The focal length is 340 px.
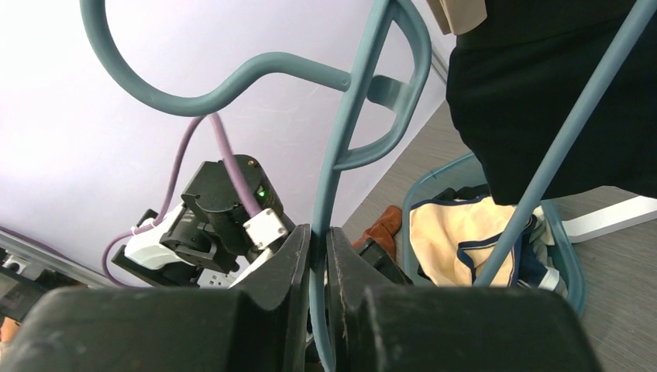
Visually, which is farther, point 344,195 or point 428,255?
point 344,195

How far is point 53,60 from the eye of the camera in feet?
2.183

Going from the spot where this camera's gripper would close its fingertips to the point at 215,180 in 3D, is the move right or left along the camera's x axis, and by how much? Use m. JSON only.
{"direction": "left", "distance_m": 0.080}

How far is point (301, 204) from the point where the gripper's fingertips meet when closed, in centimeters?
82.1

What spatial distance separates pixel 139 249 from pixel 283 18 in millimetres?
632

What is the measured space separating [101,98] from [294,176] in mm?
479

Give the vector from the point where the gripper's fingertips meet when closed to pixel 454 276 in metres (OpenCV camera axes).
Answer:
(0.208, 0.118, 0.376)

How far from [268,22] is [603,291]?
81.6cm

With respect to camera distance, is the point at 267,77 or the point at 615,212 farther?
the point at 267,77

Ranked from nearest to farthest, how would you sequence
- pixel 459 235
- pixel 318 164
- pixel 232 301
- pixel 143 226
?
pixel 232 301 → pixel 143 226 → pixel 459 235 → pixel 318 164

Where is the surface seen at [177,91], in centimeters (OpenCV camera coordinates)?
(-33.8, -22.7, 76.4)

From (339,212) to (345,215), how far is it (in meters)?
0.023

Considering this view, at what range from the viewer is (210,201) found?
0.820 ft

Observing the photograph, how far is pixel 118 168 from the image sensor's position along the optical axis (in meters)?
0.764

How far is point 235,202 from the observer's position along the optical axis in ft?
0.795

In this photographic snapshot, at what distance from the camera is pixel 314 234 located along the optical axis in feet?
0.428

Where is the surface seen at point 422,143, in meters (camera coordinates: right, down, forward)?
(0.270, -0.128, 0.920)

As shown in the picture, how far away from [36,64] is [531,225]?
94.3 centimetres

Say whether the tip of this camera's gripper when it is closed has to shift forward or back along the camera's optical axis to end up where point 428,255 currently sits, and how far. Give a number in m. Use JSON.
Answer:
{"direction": "forward", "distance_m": 0.397}

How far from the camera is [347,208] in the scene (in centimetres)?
100.4

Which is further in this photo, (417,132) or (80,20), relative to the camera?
(417,132)

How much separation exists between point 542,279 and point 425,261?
0.524 ft

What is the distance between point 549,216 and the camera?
468 mm

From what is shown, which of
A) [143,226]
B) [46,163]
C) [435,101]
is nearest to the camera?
[143,226]

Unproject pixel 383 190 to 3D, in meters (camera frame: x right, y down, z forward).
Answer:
(0.162, 0.000, 0.929)

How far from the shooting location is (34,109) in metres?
0.678

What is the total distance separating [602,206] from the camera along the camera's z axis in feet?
1.652
